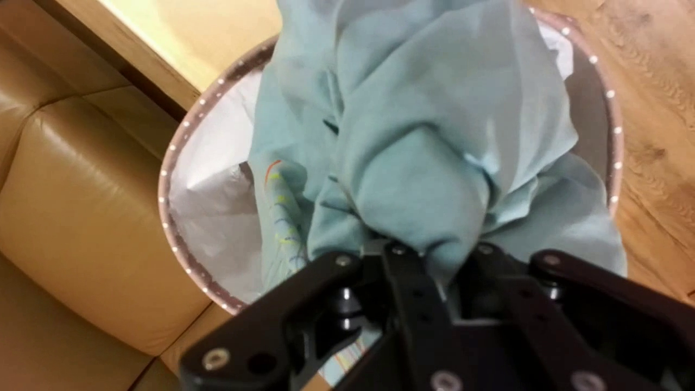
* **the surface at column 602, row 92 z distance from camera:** 10.4 in
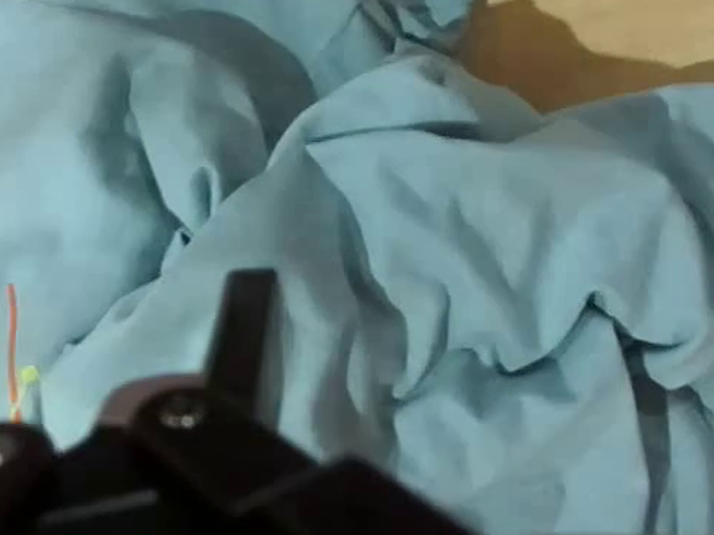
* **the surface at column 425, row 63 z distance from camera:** 12.4 in
